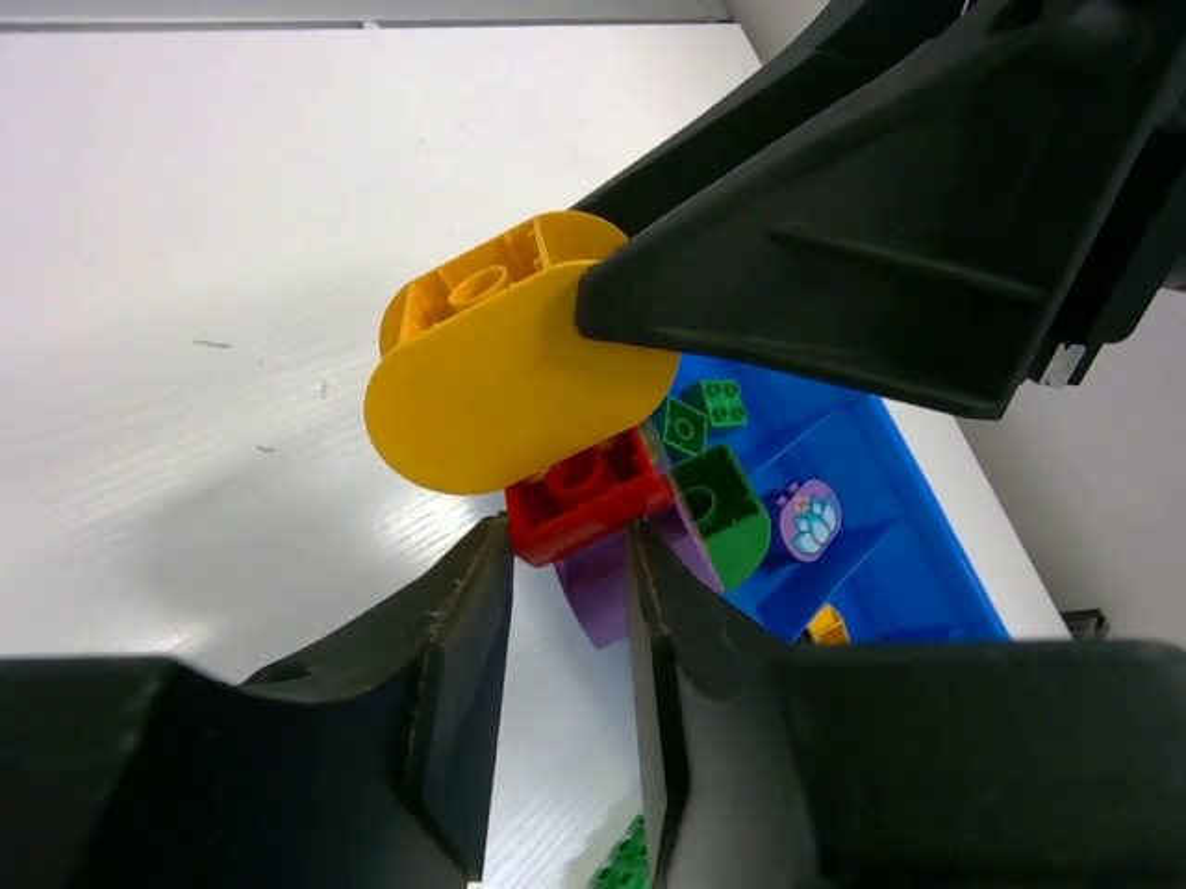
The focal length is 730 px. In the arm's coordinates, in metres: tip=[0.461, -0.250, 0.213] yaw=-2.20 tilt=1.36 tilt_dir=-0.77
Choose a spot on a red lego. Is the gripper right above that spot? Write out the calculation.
Red lego: at (606, 486)
Going straight down, the gripper lands at: (567, 535)
Gap right in the picture ≈ 0.004 m
Gap up in the picture ≈ 0.009 m
Picture right, in the arm's axes = (cos(yaw), sin(yaw)) = (cos(-2.20), sin(-2.20)) = (-0.589, -0.808)
Picture up, in the arm's axes = (-sin(yaw), cos(yaw)) = (0.808, -0.589)
Move = gap right × picture right + gap up × picture up = 0.004 × (-0.589, -0.808) + 0.009 × (0.808, -0.589) = (0.005, -0.009) m
Target = tip + move = (0.461, -0.250) + (0.005, -0.009) = (0.466, -0.259) m
Distance to move = √(0.005² + (-0.009)²) = 0.010 m
Lined up (within 0.02 m)? 0.010 < 0.02, so yes
